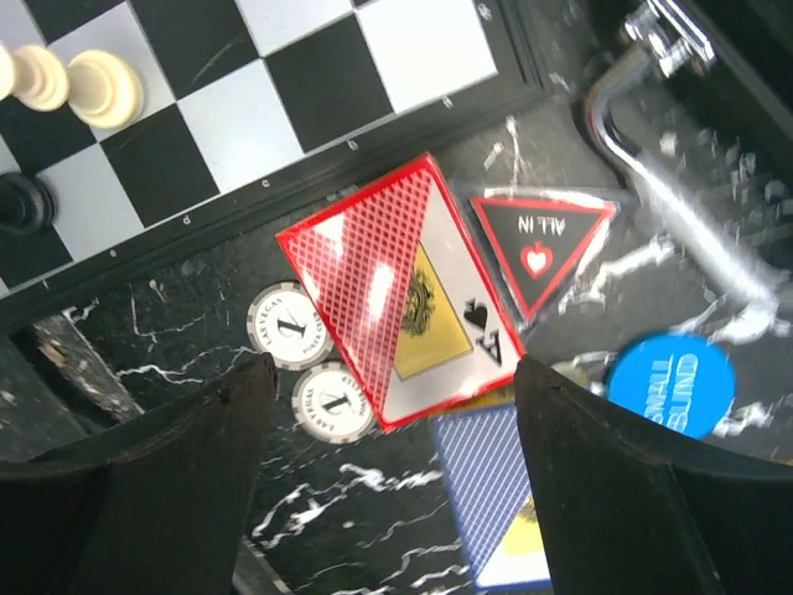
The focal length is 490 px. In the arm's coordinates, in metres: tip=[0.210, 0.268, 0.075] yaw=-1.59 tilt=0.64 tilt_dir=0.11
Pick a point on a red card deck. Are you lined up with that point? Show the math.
Red card deck: pixel (397, 291)
Where the gripper would land if lowered straight down: (403, 330)
Offset right in the picture ≈ -0.002 m
Offset up in the picture ≈ 0.015 m
Picture right, in the arm's axes = (cos(yaw), sin(yaw)) = (cos(-1.59), sin(-1.59)) = (-0.019, -1.000)
Picture up, in the arm's axes = (-sin(yaw), cos(yaw)) = (1.000, -0.019)
Move = offset right · picture right + offset up · picture up = -0.002 · (-0.019, -1.000) + 0.015 · (1.000, -0.019) = (0.015, 0.002) m
Goal = tip + move = (0.210, 0.268) + (0.015, 0.002) = (0.225, 0.270) m
Length of the move = √(0.015² + 0.002²) = 0.015 m
Lined up (within 0.02 m)? 0.015 < 0.02, so yes
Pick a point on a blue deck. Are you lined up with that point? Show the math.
Blue deck: pixel (508, 497)
Where the gripper would land if lowered straight down: (403, 330)
Offset right in the picture ≈ 0.044 m
Offset up in the picture ≈ -0.073 m
Picture right, in the arm's axes = (cos(yaw), sin(yaw)) = (cos(-1.59), sin(-1.59)) = (-0.019, -1.000)
Picture up, in the arm's axes = (-sin(yaw), cos(yaw)) = (1.000, -0.019)
Move = offset right · picture right + offset up · picture up = 0.044 · (-0.019, -1.000) + (-0.073) · (1.000, -0.019) = (-0.074, -0.043) m
Goal = tip + move = (0.210, 0.268) + (-0.074, -0.043) = (0.136, 0.225) m
Length of the move = √((-0.074)² + (-0.043)²) = 0.086 m
Lined up (within 0.02 m)? 0.086 ≥ 0.02, so no
